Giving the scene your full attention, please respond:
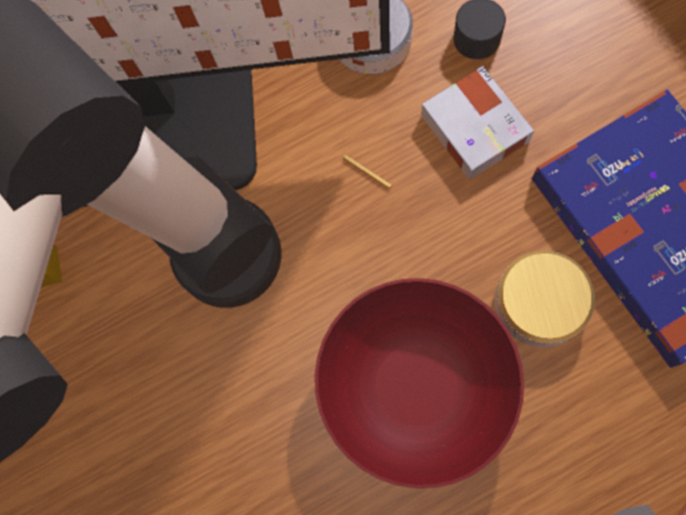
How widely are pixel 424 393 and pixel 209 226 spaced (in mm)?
262

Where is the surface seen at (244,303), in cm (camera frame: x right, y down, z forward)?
(-9.5, 4.4, 74.4)

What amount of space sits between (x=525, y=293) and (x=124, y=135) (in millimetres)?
428

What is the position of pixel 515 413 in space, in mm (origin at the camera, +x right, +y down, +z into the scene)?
(145, 131, 663)

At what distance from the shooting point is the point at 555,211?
75.7 cm

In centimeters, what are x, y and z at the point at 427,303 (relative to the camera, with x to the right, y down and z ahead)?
(7.8, 4.2, 71.6)

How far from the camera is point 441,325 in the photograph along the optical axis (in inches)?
28.51

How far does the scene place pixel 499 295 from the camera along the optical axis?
70.8cm

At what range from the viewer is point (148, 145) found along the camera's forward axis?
1.532 feet

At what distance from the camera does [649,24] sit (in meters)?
0.801

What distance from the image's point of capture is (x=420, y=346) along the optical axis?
28.70 inches

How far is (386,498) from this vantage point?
2.300 feet

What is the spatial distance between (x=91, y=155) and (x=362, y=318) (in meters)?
0.377

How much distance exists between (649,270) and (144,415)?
484mm

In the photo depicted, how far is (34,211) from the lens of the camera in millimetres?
373

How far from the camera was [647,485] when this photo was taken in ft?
2.264
